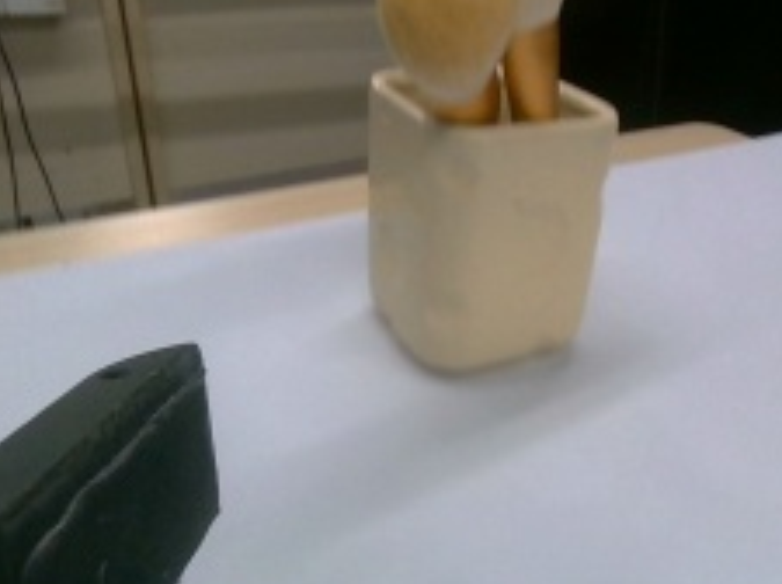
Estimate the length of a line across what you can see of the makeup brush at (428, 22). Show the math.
True size ≈ 3.9 cm
Endpoints: (380, 22), (512, 22)
Size in the image = 512 − 380 = 132 px
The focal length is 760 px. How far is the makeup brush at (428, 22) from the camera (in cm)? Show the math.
Distance = focal length × true size ÷ size in the image = 760 × 3.9 ÷ 132 = 22.5 cm
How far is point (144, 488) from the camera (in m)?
0.076
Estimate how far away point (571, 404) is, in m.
0.312
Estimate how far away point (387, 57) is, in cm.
163.8
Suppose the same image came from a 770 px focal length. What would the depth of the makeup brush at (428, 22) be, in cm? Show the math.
Distance = focal length × true size ÷ size in the image = 770 × 3.9 ÷ 132 = 22.8 cm
